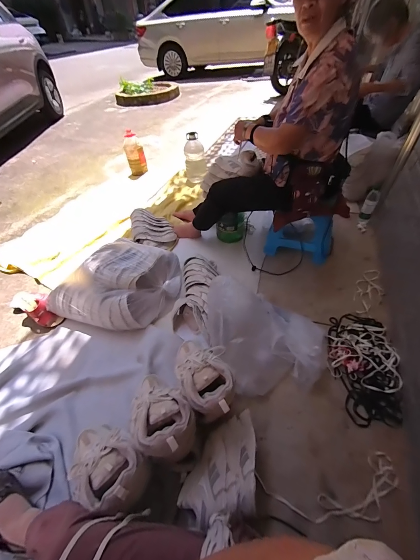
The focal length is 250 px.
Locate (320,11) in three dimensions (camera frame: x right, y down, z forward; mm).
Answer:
(332, -807, 765)

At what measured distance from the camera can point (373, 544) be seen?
0.23 metres

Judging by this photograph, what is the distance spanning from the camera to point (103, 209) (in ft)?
6.90

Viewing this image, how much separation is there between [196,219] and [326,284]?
739 millimetres

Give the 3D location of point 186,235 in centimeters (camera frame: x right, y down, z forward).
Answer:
(-14.0, -26.7, 151.2)

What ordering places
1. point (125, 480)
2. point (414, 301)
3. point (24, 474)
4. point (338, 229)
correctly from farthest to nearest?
point (338, 229), point (414, 301), point (24, 474), point (125, 480)

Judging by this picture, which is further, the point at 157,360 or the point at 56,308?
the point at 56,308

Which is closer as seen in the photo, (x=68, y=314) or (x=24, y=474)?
(x=24, y=474)

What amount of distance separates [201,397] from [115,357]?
0.55 metres

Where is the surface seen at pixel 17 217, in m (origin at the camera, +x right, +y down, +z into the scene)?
(-1.512, -0.487, 1.992)

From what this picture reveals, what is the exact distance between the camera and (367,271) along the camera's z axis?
1.25 m

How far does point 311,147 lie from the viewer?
944 millimetres

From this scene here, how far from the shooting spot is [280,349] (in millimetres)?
899

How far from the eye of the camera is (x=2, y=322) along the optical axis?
1248 millimetres

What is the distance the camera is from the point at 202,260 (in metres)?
1.21

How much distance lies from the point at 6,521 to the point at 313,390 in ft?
2.99

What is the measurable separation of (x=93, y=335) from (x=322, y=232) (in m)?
1.12

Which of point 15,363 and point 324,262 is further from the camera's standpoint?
point 324,262

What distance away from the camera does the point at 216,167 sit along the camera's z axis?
1.24 m

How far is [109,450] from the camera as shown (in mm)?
578

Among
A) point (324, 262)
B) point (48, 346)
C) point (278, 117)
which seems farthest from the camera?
point (324, 262)

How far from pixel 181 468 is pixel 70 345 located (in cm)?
68.5

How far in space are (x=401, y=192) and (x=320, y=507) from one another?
4.476 ft
